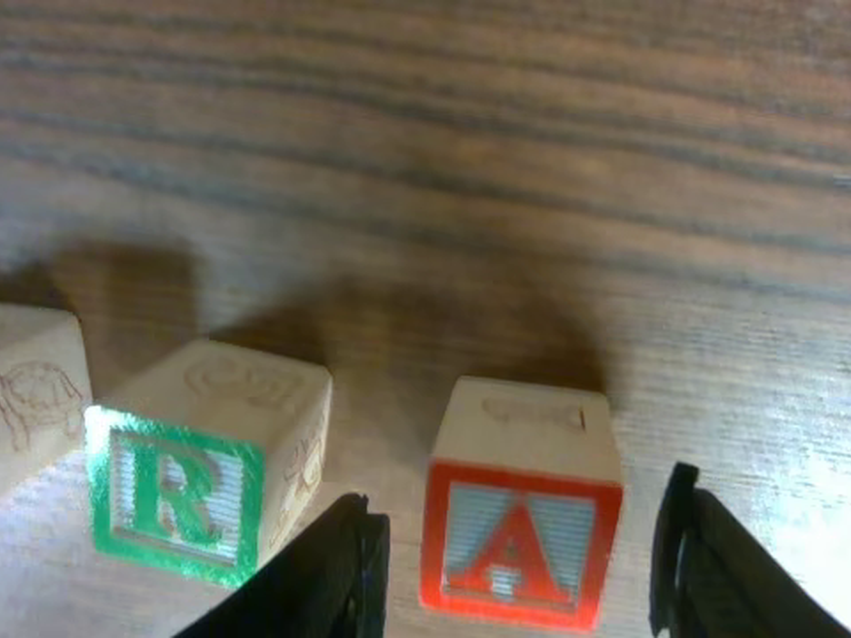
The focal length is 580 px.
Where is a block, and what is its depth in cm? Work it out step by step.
Pixel: (525, 479)
Endpoints: (428, 492), (618, 516)
Size in pixels = √((618 - 428)² + (516 - 492)²) = 192 px
Physical size ≈ 2.9 cm
Depth = focal length × physical size / size in pixels = 580 × 2.9 / 192 = 8.8 cm
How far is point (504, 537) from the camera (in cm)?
8.9
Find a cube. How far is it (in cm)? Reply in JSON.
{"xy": [6, 360], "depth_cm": 10.4}
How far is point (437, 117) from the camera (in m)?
0.101
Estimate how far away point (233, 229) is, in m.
0.111
